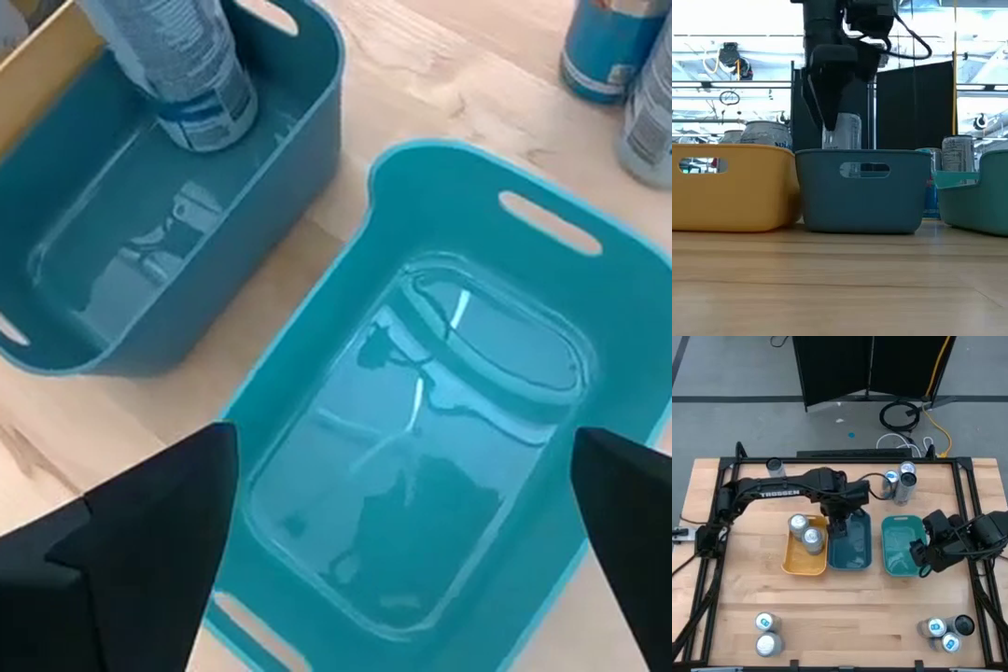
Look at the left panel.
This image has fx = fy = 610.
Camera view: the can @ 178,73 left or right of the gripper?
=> Left
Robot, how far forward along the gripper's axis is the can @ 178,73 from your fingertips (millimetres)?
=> 203 millimetres
